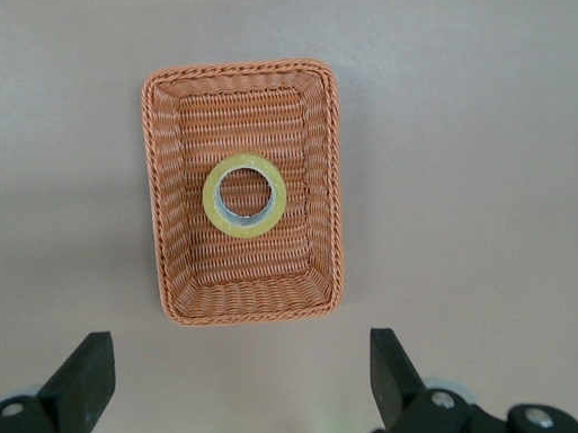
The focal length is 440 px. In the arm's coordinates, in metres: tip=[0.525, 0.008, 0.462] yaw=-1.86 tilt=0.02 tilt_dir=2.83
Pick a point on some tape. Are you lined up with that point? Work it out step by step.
Tape: at (249, 227)
Spot straight below the gripper: (260, 175)
Error right in the picture ≈ -0.015 m
Error up in the picture ≈ -0.066 m
Picture right, in the arm's axes = (cos(yaw), sin(yaw)) = (cos(-1.86), sin(-1.86)) = (-0.285, -0.958)
Picture up, in the arm's axes = (-sin(yaw), cos(yaw)) = (0.958, -0.285)
Move = error right × picture right + error up × picture up = -0.015 × (-0.285, -0.958) + (-0.066) × (0.958, -0.285) = (-0.059, 0.033) m
Goal = tip + move = (0.525, 0.008) + (-0.059, 0.033) = (0.466, 0.041) m
Distance to move = √((-0.059)² + 0.033²) = 0.068 m
Lined up (within 0.02 m)? 0.068 ≥ 0.02, so no
